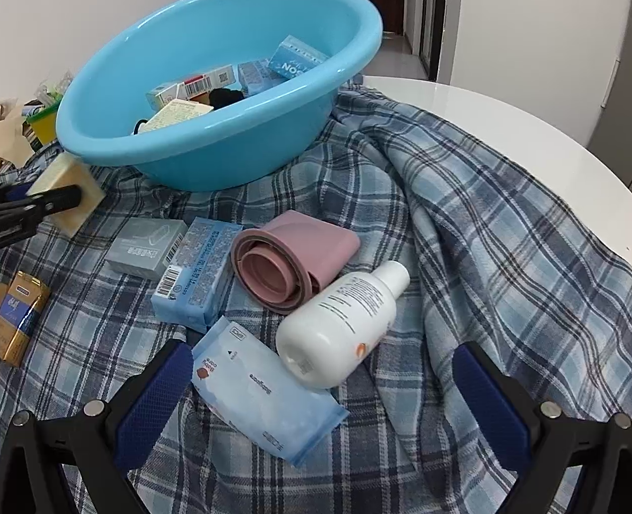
How far off is the white bottle at pixel column 347, row 318 from whoever took this picture? (in mm) Reply in plain English.
Answer:
From the viewpoint of this photo, the white bottle at pixel column 347, row 318 is 131mm away.
The blue wipes pack at pixel column 256, row 389 and the surface at column 397, row 206: which is further from the camera? Reply in plain English.
Answer:
Given the blue wipes pack at pixel column 256, row 389 and the surface at column 397, row 206, the farther one from the lens is the surface at column 397, row 206.
Tell me the distance between the surface at column 169, row 452 and the plaid cloth at pixel column 497, row 238. (in mm) Reply in plain English.
Answer:
The plaid cloth at pixel column 497, row 238 lies at a distance from the surface at column 169, row 452 of about 257mm.
